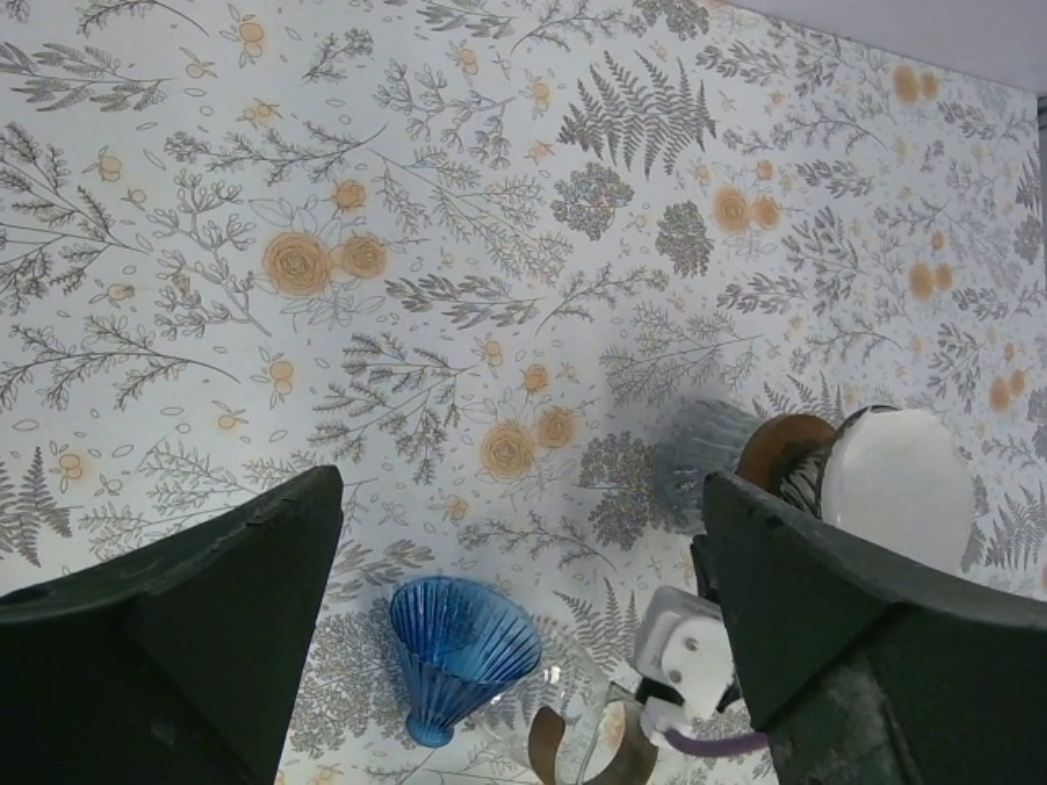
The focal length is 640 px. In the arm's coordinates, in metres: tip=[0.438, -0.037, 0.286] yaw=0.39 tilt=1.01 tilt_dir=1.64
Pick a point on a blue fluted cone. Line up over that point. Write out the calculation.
Blue fluted cone: at (470, 641)
Spot straight below the gripper: (325, 455)
Offset right in the image ≈ 0.092 m
Offset up in the image ≈ -0.120 m
Image right, in the arm's axes = (cos(yaw), sin(yaw)) = (cos(0.39), sin(0.39)) = (0.925, 0.380)
Image up, in the arm's axes = (-sin(yaw), cos(yaw)) = (-0.380, 0.925)
Move = offset right × image right + offset up × image up = 0.092 × (0.925, 0.380) + (-0.120) × (-0.380, 0.925) = (0.131, -0.076) m
Goal = tip + move = (0.438, -0.037) + (0.131, -0.076) = (0.569, -0.113) m
Length of the move = √(0.131² + (-0.076)²) = 0.151 m
Lined up to begin with (within 0.02 m)? 0.151 ≥ 0.02, so no
